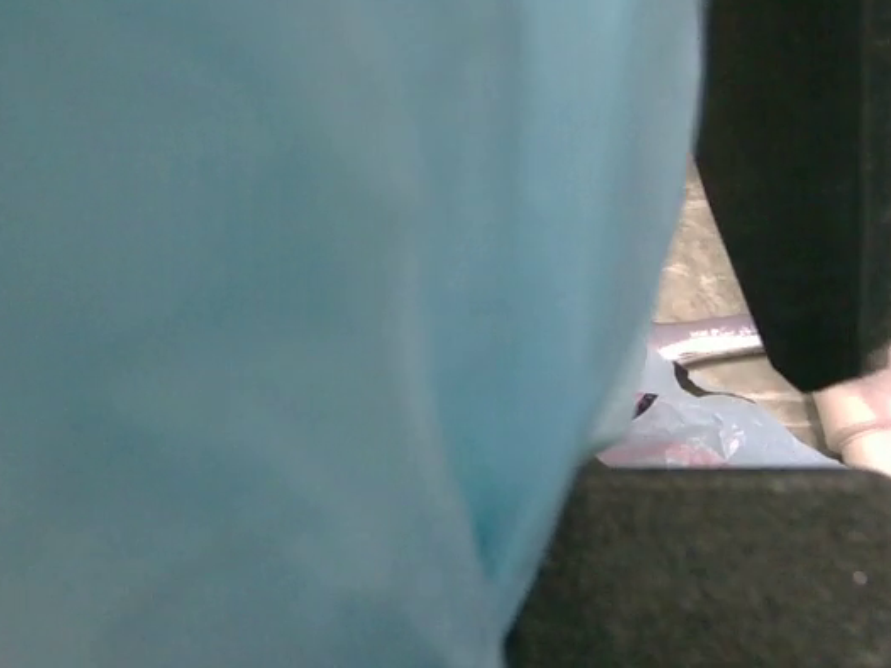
Operator: After a pan to centre the wrench located at (713, 338) that stops halfway, on which side of centre does the wrench located at (713, 338) remain, right or left?
a. left
b. right
Robot: b
Operator: Which side of the gripper, from the camera's view, would a correct description put the wrench located at (713, 338) on, left or right?
a. left
b. right
Robot: b
